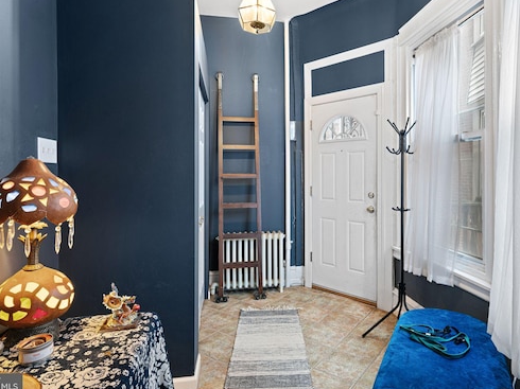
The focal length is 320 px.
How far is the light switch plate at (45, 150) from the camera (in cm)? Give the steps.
Edge pixels: (47, 138), (47, 163)
Real span: about 12.5 cm
Span in the image = 163 - 138 = 25 px
Distance from the camera = focal length * real span / span in the image = 320 * 12.5 / 25 = 160.0 cm
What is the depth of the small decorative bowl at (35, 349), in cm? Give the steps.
Edge pixels: (16, 348), (54, 348)
Real span: about 11.0 cm
Span in the image = 54 - 16 = 38 px
Distance from the camera = focal length * real span / span in the image = 320 * 11.0 / 38 = 92.6 cm
